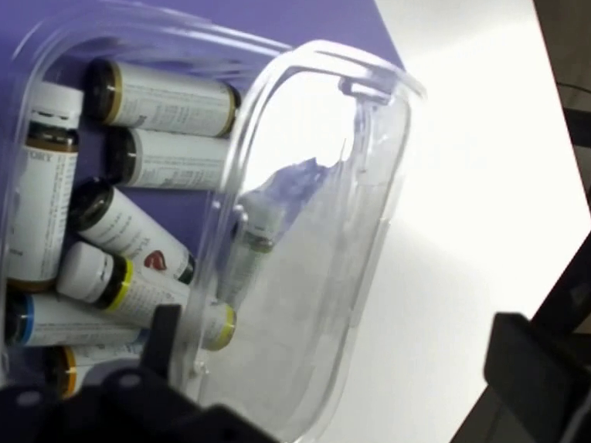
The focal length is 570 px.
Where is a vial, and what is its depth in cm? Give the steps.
Pixel: (146, 98)
Opposite edges: (84, 87), (234, 117)
Span in the image = √((234 − 84)² + (117 − 87)²) = 153 px
True span ≈ 6.3 cm
Distance = focal length × true span ÷ span in the image = 570 × 6.3 ÷ 153 = 23.5 cm
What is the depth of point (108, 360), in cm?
25.6
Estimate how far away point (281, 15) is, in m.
0.268
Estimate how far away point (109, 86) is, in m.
0.207
